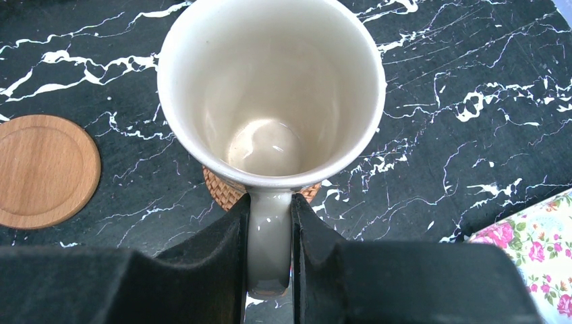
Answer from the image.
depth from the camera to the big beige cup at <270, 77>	16 cm
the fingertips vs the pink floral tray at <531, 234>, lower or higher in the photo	higher
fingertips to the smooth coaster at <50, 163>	19 cm
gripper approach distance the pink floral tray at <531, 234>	4 cm
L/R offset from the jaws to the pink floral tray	25 cm to the right
